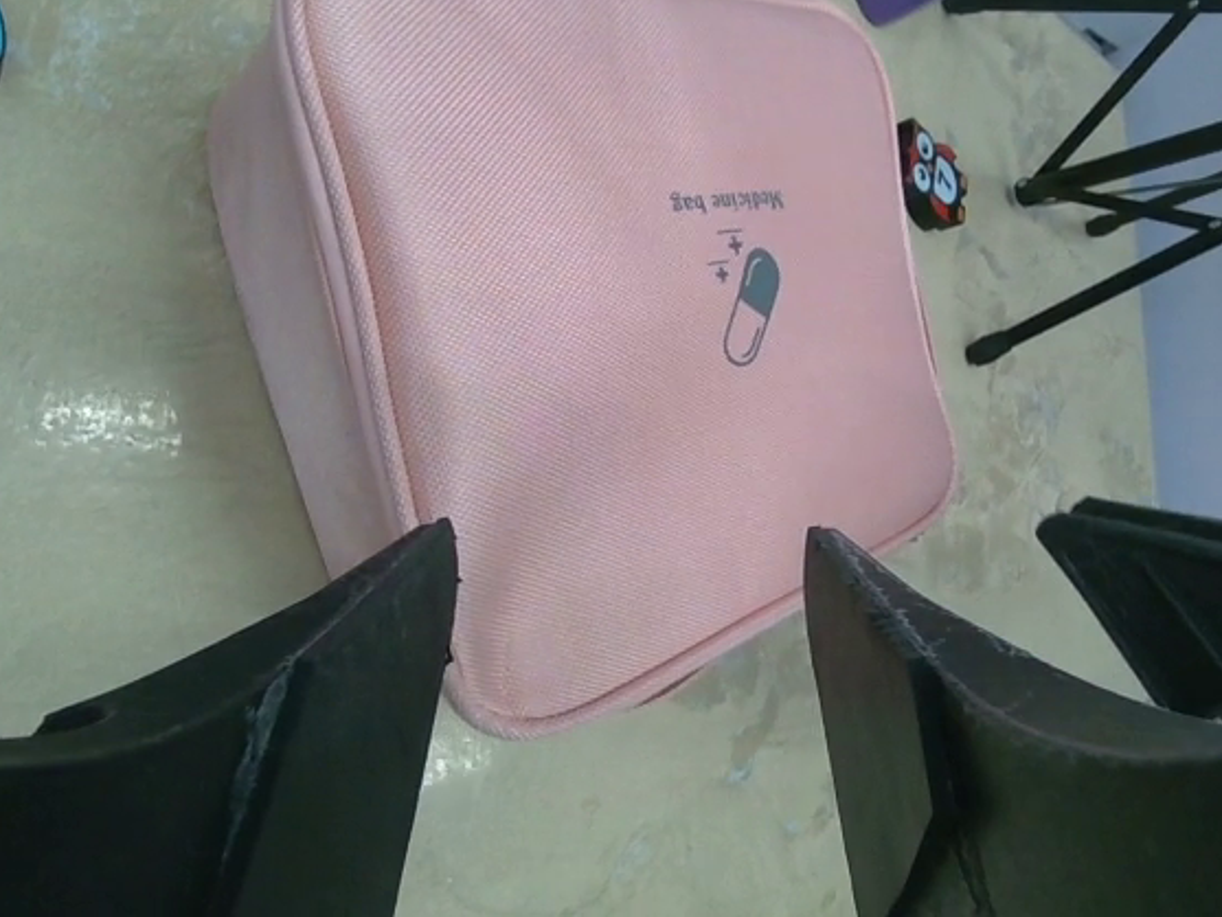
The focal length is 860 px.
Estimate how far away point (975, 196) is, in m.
0.609
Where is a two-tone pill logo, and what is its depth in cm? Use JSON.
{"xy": [760, 281], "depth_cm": 28.3}
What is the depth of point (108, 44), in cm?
25.5
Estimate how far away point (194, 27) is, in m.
0.272
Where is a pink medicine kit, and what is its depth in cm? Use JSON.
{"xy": [560, 213], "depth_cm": 23.5}
